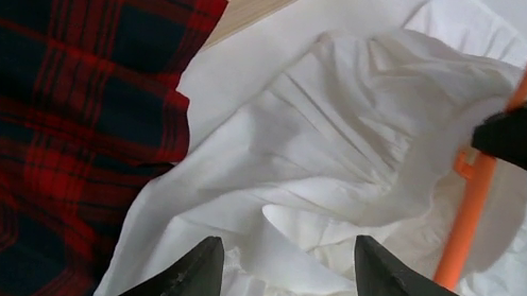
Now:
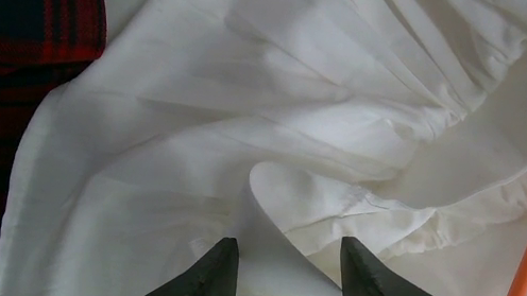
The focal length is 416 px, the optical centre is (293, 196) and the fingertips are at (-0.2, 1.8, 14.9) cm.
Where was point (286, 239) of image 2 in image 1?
[287, 246]
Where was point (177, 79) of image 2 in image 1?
[220, 176]
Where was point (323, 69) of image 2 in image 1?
[305, 165]
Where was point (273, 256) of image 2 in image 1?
[278, 257]
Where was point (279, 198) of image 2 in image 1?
[281, 222]
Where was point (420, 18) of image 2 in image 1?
[356, 140]
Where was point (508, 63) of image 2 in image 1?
[402, 152]
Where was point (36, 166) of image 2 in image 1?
[137, 220]
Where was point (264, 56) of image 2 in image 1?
[271, 161]
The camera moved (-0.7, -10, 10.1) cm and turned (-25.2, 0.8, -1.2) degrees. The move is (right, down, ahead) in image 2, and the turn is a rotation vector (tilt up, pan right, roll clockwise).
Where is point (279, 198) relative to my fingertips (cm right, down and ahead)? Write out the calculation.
Same point in image 1: (281, 222)
Lens distortion: small
With the camera's turn undone = (281, 222) rotated by (25.2, -0.8, 1.2) degrees = (275, 31)
Disparity in y = 31 - 198 = -167 px
Pixels from centre = 31 - 196 = -165 px
Depth = (focal length * move down - pixels from centre * move ahead) / disparity = (416 * (-10) - (-165) * 10.1) / (-167) = (-4160 - (-1666.5)) / (-167) = -2493.5 / (-167) = 14.9 cm
Right of the camera = (x - centre x) * depth / focal length = (279 - 293) * 14.9 / 416 = -0.5 cm
Down from the camera = (y - centre y) * depth / focal length = (198 - 196) * 14.9 / 416 = 0.1 cm
Offset = (right, down, depth) - fingertips = (-0.5, 0.1, 14.9) - (-0.2, 1.8, 14.9) = (-0.3, -1.7, 0.0) cm
Between the fingers? maybe
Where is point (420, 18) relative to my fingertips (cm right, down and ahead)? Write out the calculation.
Same point in image 1: (356, 140)
Lens distortion: small
With the camera's turn undone = (356, 140) rotated by (25.2, -0.8, 1.2) degrees = (364, -71)
Disparity in y = -71 - 18 = -89 px
Pixels from centre = -71 - 196 = -267 px
Depth = (focal length * move down - pixels from centre * move ahead) / disparity = (416 * (-10) - (-267) * 10.1) / (-89) = (-4160 - (-2696.7)) / (-89) = -1463.3 / (-89) = 16.4 cm
Right of the camera = (x - centre x) * depth / focal length = (420 - 293) * 16.4 / 416 = 5.0 cm
Down from the camera = (y - centre y) * depth / focal length = (18 - 196) * 16.4 / 416 = -7.0 cm
Offset = (right, down, depth) - fingertips = (5.0, -7.0, 16.4) - (-0.2, 1.8, 14.9) = (5.2, -8.8, 1.5) cm
Between the fingers? no
